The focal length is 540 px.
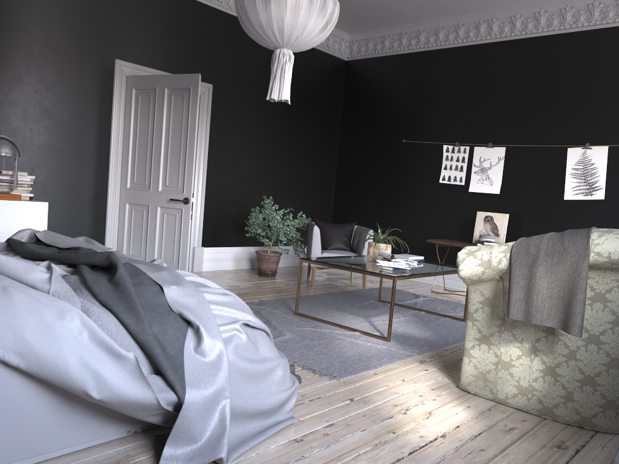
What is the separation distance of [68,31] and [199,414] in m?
5.04

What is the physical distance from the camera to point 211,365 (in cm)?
241

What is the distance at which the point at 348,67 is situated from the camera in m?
9.17

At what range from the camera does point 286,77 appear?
3.99 m

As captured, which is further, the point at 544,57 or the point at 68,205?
the point at 544,57

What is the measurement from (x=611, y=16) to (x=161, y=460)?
703cm

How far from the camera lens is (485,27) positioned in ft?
24.7

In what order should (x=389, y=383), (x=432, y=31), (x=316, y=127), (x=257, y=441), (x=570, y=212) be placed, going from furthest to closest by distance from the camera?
(x=316, y=127), (x=432, y=31), (x=570, y=212), (x=389, y=383), (x=257, y=441)

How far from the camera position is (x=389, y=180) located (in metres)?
8.64

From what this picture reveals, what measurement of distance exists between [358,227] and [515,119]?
8.47 ft

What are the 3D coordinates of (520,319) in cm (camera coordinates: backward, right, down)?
(-295, 116, 42)

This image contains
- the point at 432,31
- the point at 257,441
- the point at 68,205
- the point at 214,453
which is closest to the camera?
the point at 214,453

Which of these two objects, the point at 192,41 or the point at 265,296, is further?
the point at 192,41

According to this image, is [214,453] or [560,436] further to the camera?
[560,436]

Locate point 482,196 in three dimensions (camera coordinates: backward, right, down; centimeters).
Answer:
(-760, 246, -65)

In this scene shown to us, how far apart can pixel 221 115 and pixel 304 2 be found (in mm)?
3884

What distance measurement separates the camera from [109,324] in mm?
2259

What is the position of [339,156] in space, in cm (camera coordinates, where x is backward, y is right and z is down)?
(-932, 52, -150)

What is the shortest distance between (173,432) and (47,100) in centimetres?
468

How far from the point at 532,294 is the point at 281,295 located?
364 cm

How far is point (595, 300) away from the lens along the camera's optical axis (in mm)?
2936

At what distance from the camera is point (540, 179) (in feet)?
23.2

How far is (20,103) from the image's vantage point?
5.48 m
